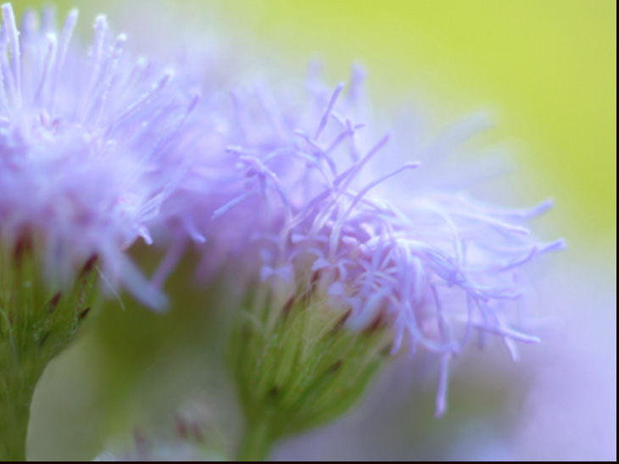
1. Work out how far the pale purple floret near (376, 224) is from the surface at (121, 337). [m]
around 0.011m
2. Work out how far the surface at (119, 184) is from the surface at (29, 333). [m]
around 0.005m
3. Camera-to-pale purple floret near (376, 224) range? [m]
around 0.040m
